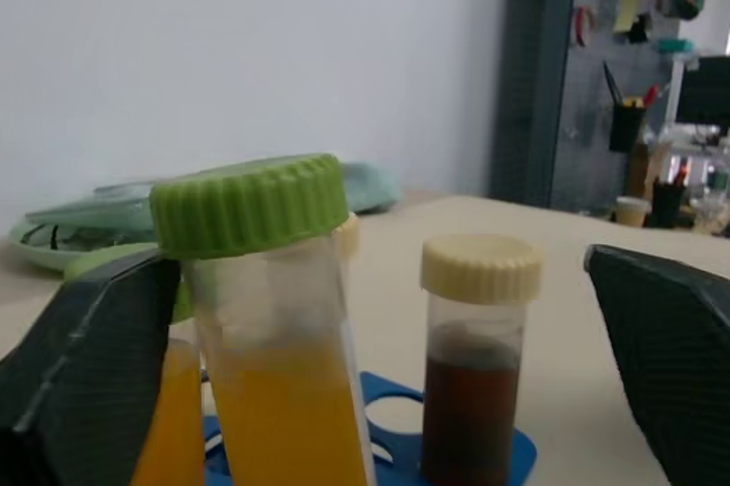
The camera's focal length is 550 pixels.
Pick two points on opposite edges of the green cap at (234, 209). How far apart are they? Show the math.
Actual size ≈ 3.1 cm
Endpoints: (154, 225), (343, 189)
Size in pixels = √((343 − 154)² + (225 − 189)²) = 192 px
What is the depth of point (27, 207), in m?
0.586
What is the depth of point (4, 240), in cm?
56.3
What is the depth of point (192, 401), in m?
0.137
